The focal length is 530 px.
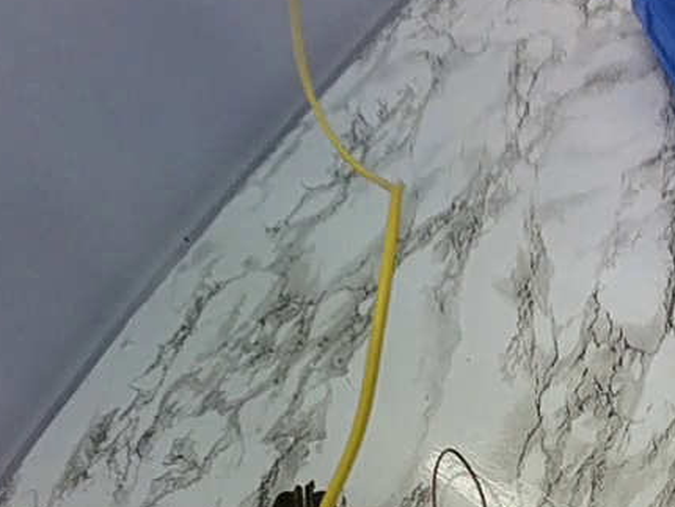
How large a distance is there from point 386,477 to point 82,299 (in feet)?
1.088

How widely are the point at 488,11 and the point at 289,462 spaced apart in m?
0.477

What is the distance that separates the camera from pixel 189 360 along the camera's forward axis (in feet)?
1.355

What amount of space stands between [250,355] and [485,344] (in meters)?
0.174

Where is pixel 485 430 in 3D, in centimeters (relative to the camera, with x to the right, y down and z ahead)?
(8.6, 10.2, 28.7)

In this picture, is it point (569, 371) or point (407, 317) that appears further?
point (407, 317)

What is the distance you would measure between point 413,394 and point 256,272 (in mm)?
180

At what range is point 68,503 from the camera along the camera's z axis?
37.6 cm

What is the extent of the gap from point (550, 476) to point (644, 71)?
1.082 feet

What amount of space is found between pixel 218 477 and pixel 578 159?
0.344m

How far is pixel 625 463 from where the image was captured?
0.790 feet

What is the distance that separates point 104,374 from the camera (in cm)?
44.6

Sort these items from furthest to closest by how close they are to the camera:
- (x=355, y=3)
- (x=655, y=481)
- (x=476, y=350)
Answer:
(x=355, y=3) > (x=476, y=350) > (x=655, y=481)

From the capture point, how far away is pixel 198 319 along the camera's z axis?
435 millimetres

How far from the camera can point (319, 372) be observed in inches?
14.08

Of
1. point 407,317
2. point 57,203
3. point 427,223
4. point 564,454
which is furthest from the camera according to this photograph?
point 57,203

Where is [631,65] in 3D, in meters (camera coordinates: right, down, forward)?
(0.255, -0.158, 0.389)

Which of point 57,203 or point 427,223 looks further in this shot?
point 57,203

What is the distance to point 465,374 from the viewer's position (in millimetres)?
313

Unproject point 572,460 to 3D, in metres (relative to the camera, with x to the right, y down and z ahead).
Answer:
(0.129, 0.112, 0.256)

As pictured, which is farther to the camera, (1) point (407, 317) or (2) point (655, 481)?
(1) point (407, 317)

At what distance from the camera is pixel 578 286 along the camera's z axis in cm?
31.1

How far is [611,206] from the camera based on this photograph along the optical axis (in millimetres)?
330
